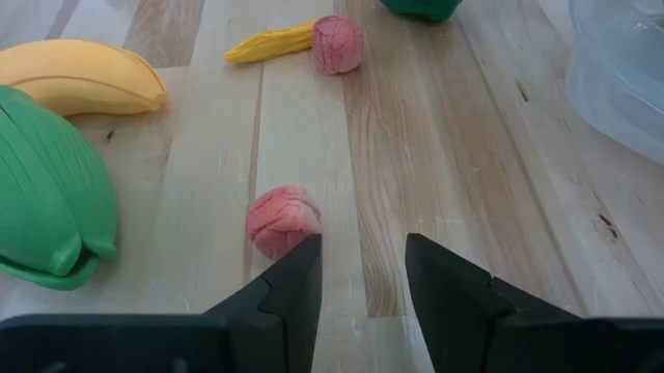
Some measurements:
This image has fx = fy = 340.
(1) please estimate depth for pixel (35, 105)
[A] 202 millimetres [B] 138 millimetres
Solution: [B] 138 millimetres
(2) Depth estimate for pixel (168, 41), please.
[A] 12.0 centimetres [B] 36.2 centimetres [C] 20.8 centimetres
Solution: [C] 20.8 centimetres
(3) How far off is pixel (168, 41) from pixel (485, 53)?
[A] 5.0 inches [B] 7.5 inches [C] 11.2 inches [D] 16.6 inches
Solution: [B] 7.5 inches
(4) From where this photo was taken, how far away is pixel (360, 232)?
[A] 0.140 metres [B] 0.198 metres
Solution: [A] 0.140 metres
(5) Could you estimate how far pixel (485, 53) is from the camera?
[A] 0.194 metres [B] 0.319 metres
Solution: [A] 0.194 metres
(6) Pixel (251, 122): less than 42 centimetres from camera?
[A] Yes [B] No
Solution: [A] Yes
